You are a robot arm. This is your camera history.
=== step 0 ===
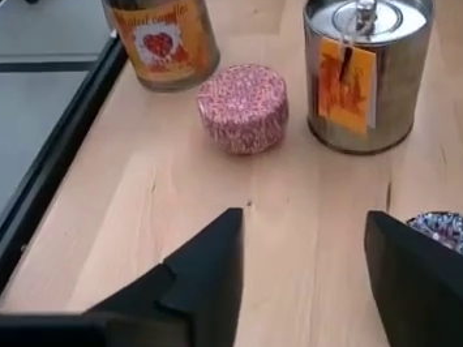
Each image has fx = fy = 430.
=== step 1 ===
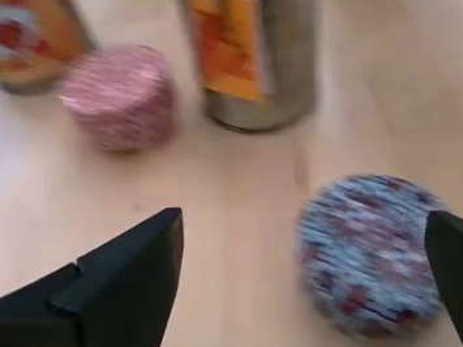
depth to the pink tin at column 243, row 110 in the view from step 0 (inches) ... 11
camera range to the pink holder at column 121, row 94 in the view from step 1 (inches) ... 9
